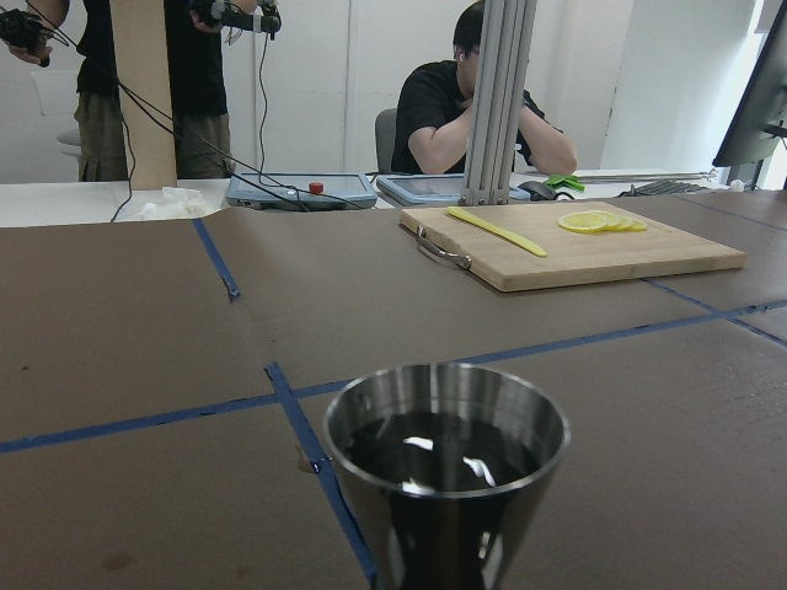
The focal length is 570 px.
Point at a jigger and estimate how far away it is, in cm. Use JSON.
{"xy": [446, 451], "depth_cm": 22.4}
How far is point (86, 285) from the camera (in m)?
0.483
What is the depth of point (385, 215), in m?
0.749
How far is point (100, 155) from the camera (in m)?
1.448
